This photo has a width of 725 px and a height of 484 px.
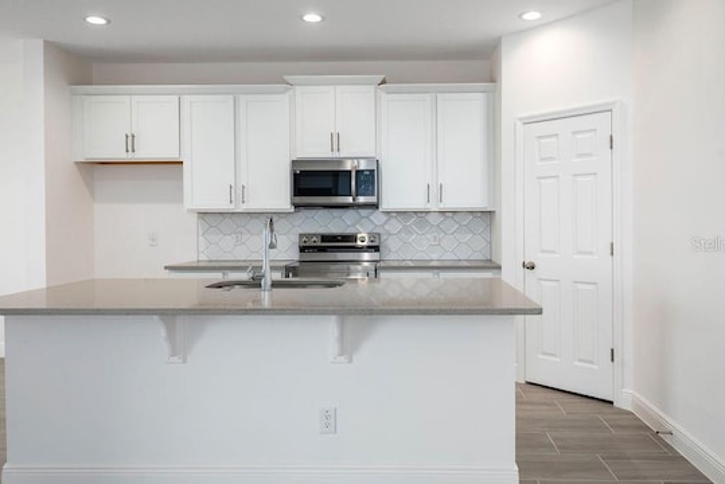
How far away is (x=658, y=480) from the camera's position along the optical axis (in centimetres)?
281

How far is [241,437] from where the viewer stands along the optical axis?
2.62m

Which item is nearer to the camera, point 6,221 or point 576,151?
point 576,151

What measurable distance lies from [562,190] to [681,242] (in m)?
1.13

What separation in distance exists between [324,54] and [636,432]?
3.58 meters

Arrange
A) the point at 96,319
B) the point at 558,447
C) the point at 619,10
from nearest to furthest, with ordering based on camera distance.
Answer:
1. the point at 96,319
2. the point at 558,447
3. the point at 619,10

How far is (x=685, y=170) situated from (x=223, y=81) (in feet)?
12.2

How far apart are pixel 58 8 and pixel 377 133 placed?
2.43 m

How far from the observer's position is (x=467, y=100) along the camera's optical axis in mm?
4882

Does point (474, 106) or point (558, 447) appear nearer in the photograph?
point (558, 447)

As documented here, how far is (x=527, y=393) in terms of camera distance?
4.25 meters

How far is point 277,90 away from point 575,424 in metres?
3.28

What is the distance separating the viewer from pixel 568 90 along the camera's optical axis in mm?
4234

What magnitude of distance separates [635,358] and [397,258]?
207cm

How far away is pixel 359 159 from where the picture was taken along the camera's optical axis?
4.84m

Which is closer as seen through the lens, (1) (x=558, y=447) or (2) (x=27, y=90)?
(1) (x=558, y=447)

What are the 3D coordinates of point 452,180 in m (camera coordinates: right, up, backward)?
(0.72, 0.49, -4.91)

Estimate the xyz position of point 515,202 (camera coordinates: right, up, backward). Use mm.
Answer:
(1134, 294, -4538)

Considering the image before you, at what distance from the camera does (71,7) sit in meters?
3.89

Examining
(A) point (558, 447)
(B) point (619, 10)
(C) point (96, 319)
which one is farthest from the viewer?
(B) point (619, 10)

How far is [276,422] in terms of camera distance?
2618 mm

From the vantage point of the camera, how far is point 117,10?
3.95 meters

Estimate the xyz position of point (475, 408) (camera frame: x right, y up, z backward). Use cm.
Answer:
(48, -71, -261)
